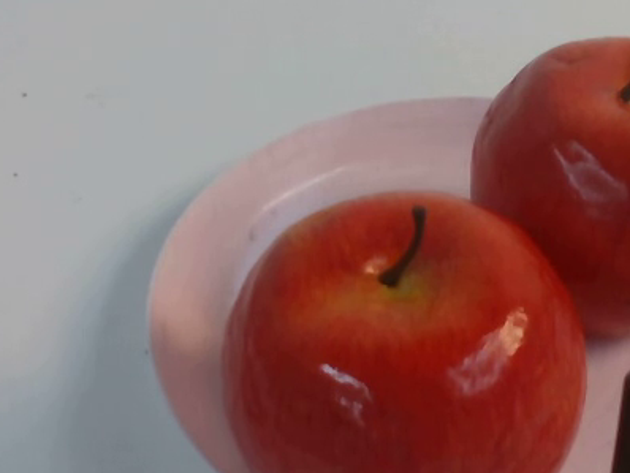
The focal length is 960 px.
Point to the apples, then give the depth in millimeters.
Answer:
(404, 375), 185 millimeters

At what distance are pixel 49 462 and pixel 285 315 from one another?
0.310 feet

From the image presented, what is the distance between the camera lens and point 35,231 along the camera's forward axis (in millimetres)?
318

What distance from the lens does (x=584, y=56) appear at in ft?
0.841

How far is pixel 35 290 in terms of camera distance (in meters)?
0.299

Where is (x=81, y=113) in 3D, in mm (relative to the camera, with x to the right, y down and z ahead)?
(-89, -47, 368)

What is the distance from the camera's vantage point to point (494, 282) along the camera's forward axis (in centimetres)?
19.7

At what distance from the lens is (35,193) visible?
33.3 cm

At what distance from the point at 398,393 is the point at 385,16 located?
0.266m

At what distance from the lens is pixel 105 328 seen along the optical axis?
286mm

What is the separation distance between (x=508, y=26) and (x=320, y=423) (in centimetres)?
26.7

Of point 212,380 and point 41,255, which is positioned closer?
point 212,380

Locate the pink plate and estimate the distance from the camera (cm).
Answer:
(246, 217), 30.9 cm

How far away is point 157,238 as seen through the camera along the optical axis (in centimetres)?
31.5

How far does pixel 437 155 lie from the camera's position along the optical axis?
1.102 ft

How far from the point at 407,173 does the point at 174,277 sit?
0.096 meters

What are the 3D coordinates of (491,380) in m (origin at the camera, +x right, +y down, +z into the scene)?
(0.035, 0.028, 0.187)

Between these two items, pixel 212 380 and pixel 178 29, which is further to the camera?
pixel 178 29

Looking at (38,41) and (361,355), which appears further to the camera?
(38,41)
